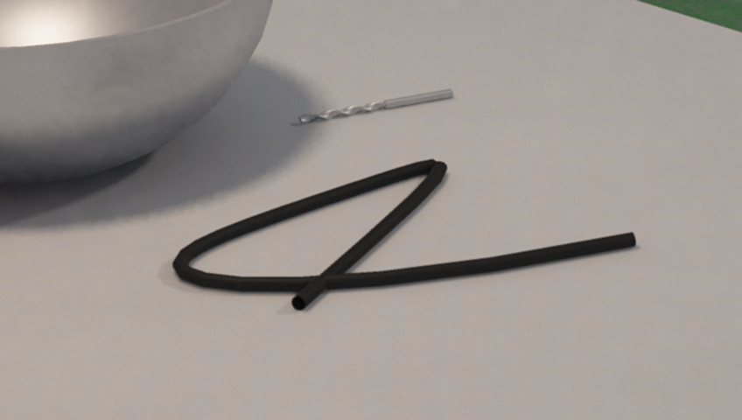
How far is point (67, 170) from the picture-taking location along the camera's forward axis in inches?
40.06

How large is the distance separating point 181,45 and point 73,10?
0.511 ft

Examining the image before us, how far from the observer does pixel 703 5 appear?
11.124ft

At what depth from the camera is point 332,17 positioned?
3.949ft

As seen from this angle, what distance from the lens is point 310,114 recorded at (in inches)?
42.69

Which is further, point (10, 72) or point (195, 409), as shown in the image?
point (10, 72)

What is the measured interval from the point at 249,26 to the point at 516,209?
117 mm

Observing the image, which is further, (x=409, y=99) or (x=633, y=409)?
(x=409, y=99)

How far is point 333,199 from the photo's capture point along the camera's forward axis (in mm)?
1005

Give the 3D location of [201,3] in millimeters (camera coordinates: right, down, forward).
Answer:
(-66, -80, 1110)

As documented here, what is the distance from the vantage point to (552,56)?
3.759ft

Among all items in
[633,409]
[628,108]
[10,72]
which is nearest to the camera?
[633,409]

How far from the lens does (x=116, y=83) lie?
0.981 meters

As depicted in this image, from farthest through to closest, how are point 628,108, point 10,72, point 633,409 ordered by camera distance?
point 628,108 > point 10,72 > point 633,409

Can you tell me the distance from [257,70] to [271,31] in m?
0.048

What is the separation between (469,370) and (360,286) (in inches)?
2.87

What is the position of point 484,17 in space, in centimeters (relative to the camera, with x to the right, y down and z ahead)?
(4.7, -8.0, 119.5)

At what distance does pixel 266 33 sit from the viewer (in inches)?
46.71

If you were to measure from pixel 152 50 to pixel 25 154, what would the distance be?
0.060 meters

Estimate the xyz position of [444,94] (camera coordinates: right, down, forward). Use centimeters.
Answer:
(2.9, -4.4, 110.2)

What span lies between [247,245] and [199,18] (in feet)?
0.268

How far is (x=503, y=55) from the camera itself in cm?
114.9

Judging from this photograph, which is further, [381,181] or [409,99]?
[409,99]
